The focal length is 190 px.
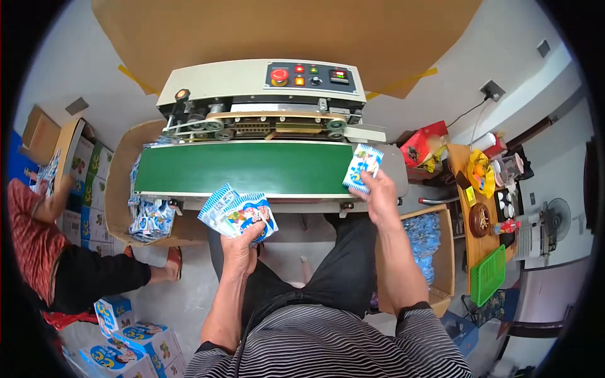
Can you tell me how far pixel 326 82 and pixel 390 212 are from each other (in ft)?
1.10

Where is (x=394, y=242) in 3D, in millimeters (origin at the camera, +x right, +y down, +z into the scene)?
(185, 119, 356)

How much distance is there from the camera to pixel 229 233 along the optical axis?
354 millimetres

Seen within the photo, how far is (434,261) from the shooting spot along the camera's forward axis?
28.39 inches

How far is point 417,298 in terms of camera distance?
30.7 centimetres

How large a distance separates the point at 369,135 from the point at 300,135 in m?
0.19

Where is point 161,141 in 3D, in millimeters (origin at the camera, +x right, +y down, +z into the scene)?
(-722, -221, 760)

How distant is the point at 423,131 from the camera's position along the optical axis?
0.89m

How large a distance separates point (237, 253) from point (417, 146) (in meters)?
1.03

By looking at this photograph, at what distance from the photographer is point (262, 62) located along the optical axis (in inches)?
16.74

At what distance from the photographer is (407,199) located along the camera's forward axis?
1247mm

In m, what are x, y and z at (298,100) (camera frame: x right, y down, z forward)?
(-0.014, -0.197, 0.419)

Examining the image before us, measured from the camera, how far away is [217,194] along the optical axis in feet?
1.13

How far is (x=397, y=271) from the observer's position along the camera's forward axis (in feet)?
1.13

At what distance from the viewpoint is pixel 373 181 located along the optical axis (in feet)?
1.30
